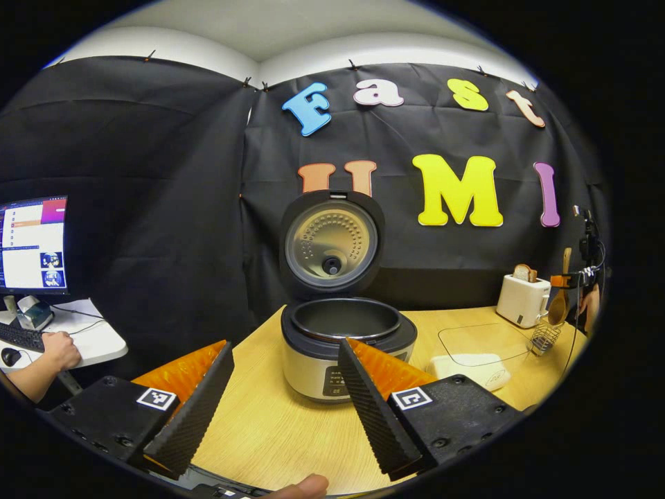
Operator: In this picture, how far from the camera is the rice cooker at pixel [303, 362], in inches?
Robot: It's about 10.2in away.
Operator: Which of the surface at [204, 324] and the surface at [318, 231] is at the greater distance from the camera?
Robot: The surface at [204, 324] sits farther back.
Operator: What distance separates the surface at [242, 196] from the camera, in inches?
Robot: That's 33.9in.
